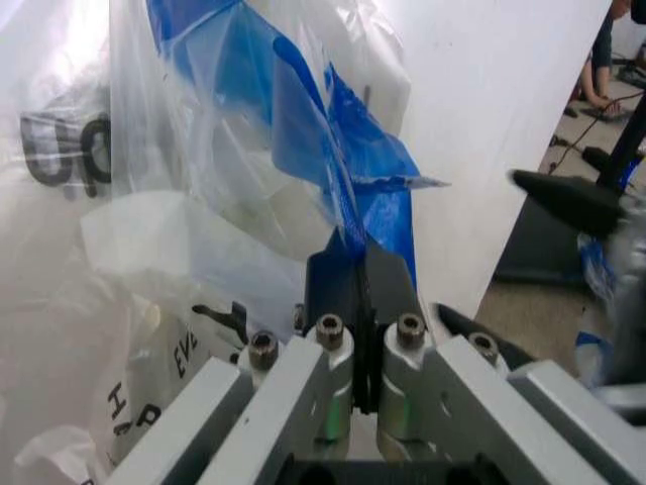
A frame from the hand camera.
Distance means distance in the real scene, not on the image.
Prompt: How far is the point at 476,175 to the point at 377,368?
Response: Roughly 421 mm

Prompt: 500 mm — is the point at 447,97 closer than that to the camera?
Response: Yes

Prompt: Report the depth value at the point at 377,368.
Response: Roughly 98 mm

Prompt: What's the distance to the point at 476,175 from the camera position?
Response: Roughly 455 mm

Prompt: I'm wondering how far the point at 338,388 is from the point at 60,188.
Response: Roughly 200 mm

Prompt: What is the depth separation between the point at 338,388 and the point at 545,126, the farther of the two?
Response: Roughly 389 mm

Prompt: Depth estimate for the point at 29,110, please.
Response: Roughly 182 mm

